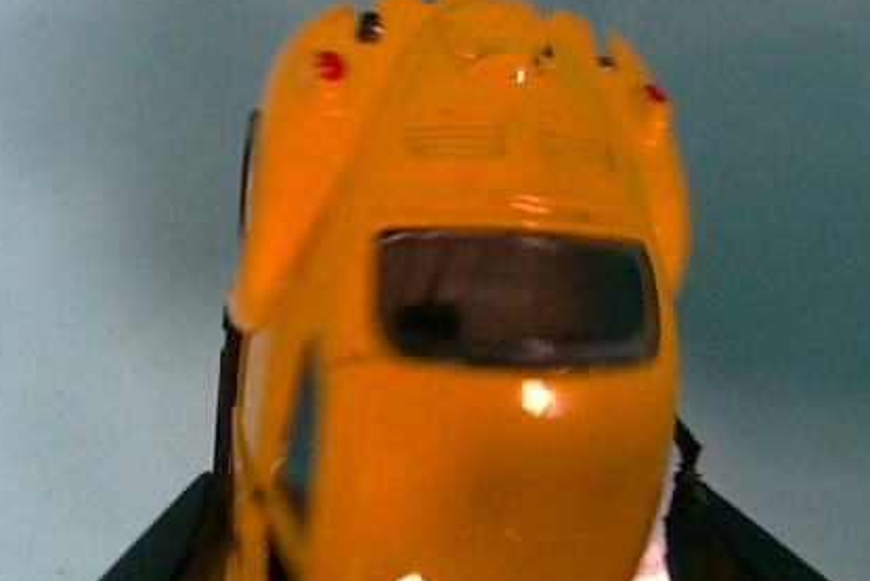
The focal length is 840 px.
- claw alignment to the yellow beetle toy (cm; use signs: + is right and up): 0.1, 3.0
